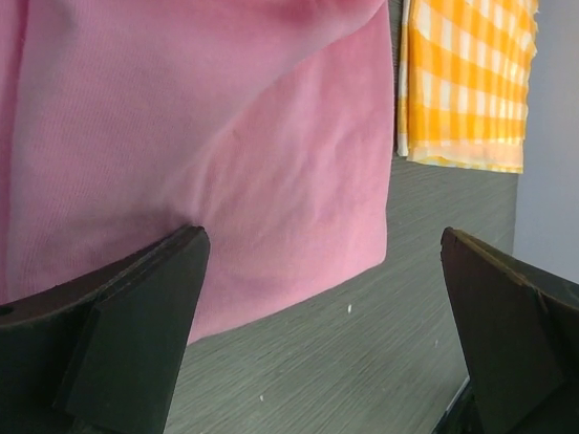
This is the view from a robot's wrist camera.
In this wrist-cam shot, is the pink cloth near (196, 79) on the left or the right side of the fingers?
left
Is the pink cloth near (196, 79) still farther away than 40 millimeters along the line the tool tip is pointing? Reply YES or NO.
NO
